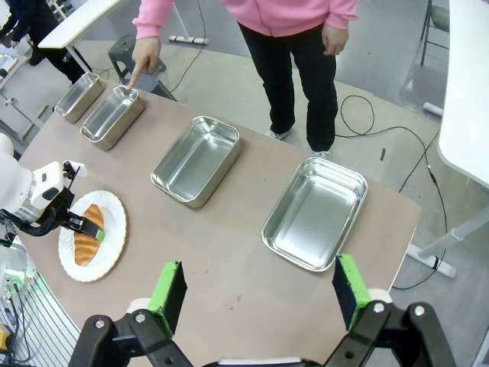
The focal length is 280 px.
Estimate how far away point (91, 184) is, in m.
0.655
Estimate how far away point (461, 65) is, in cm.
57.8
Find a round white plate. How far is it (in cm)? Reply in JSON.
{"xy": [111, 206], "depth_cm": 59.4}
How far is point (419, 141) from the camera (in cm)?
144.9
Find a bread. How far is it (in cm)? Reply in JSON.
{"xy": [87, 246], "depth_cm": 53.7}
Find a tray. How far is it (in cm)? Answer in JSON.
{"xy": [308, 225], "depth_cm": 49.1}
